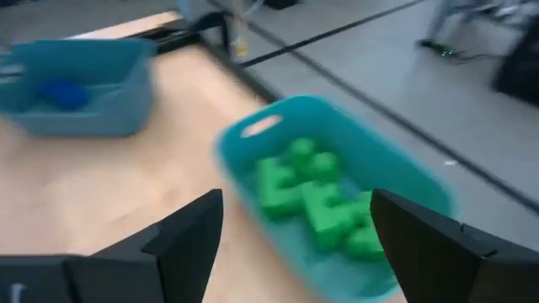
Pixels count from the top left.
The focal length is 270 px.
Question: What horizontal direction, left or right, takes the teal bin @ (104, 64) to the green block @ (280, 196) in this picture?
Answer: right

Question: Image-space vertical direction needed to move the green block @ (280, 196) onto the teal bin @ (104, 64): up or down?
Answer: up

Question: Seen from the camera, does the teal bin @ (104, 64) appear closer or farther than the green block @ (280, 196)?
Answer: farther

